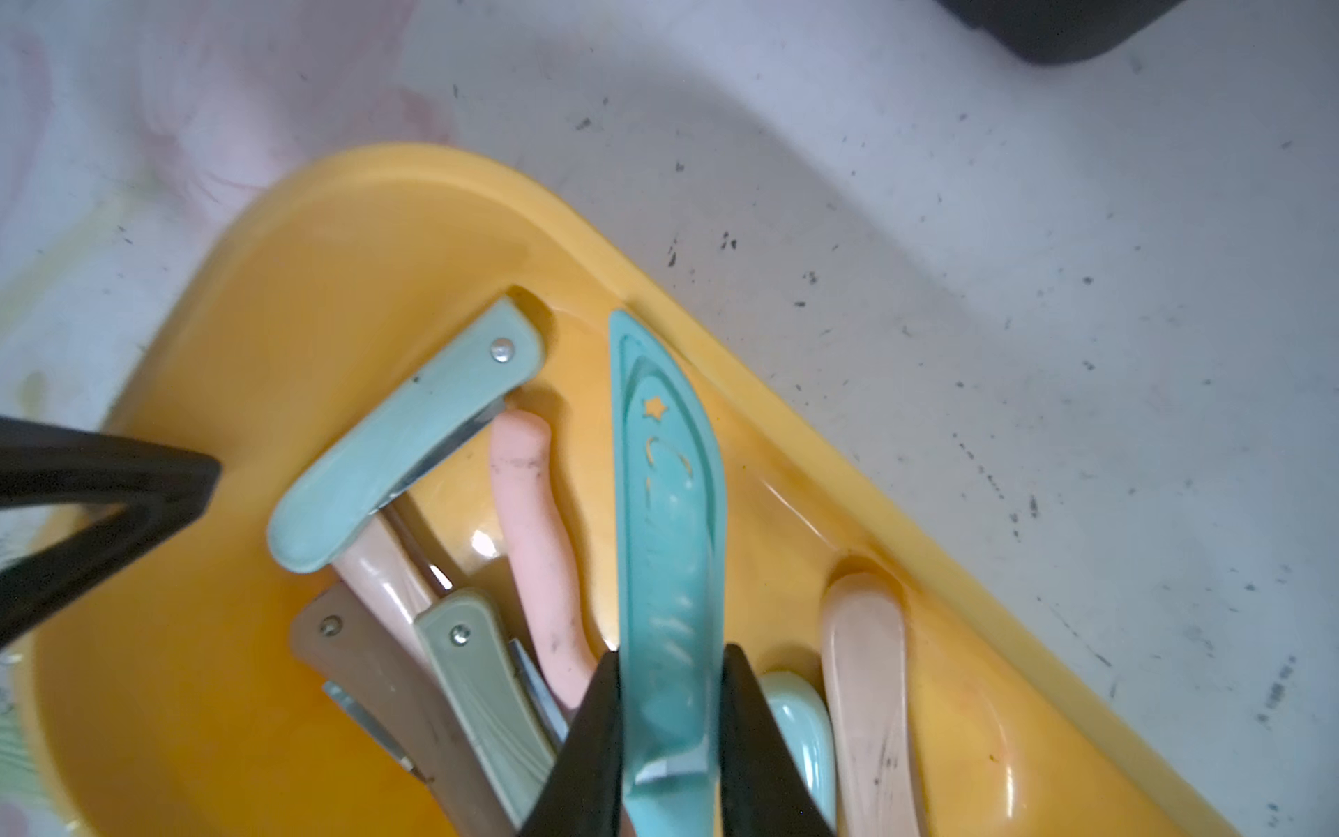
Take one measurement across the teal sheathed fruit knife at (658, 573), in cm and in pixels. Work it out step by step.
Physical size ≈ 1.9 cm
Opposite edges: (618, 575), (724, 572)
Apparent size = √((724 − 618)² + (575 − 572)²) = 106 px
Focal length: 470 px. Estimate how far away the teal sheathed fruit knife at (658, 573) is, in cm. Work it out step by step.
Depth = focal length × physical size ÷ apparent size = 470 × 1.9 ÷ 106 = 8.4 cm
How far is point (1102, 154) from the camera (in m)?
0.12
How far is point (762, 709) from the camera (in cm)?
7.6
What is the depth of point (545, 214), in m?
0.08
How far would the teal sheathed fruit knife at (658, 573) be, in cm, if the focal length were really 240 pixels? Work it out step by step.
Depth = focal length × physical size ÷ apparent size = 240 × 1.9 ÷ 106 = 4.3 cm
